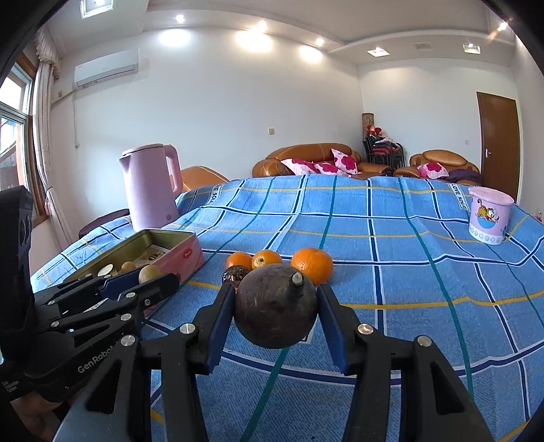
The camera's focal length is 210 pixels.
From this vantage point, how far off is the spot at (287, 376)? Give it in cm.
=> Around 12.6 cm
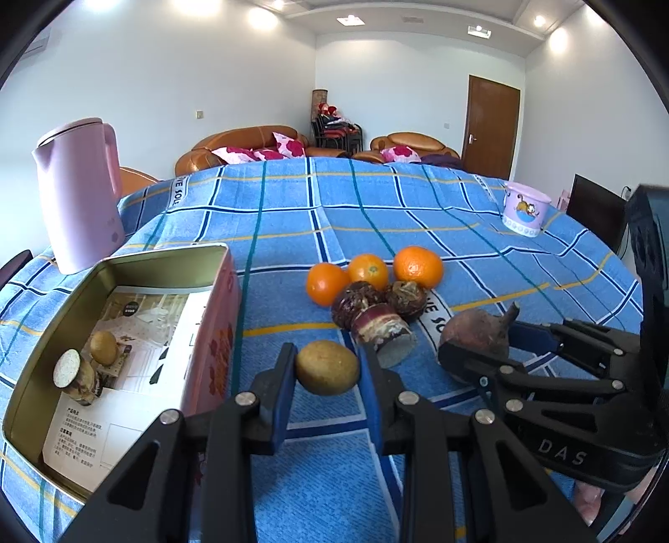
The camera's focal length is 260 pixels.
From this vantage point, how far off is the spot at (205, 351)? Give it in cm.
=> Around 11.9 cm
